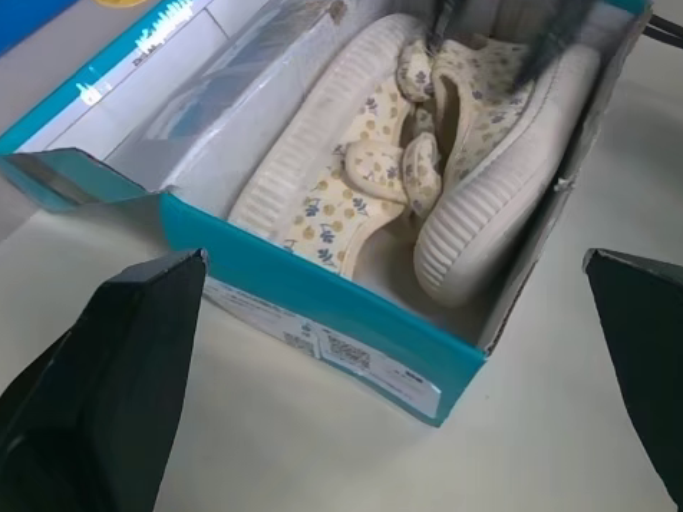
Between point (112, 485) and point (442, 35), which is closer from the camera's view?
point (112, 485)

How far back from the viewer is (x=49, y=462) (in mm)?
61

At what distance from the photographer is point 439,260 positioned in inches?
8.76

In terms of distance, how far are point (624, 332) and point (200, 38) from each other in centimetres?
29.3

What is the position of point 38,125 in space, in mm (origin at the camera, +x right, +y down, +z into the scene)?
(-138, -60, 258)

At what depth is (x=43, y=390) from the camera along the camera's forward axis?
63 millimetres

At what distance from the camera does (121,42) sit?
27.9 centimetres

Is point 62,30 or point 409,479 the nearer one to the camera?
point 409,479

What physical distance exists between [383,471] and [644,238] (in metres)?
0.173

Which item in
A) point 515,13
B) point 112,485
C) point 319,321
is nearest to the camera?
point 112,485

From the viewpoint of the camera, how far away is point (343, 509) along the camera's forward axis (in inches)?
8.79

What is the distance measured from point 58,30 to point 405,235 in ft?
0.881

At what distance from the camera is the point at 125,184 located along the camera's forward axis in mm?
205

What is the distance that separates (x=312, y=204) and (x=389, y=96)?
0.219 feet

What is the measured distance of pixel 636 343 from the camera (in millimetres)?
87

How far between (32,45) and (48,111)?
5.21 inches

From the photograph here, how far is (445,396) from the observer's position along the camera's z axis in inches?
8.17

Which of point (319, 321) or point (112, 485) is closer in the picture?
point (112, 485)

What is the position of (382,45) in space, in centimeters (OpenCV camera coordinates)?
(1.9, -10.0, 26.4)

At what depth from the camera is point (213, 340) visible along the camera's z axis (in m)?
0.260

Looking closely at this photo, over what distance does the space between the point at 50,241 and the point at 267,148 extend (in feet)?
0.403

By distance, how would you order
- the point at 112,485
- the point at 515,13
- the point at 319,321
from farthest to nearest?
the point at 515,13 > the point at 319,321 > the point at 112,485

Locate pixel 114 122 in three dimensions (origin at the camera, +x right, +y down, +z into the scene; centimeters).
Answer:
(-11.6, -6.9, 29.0)
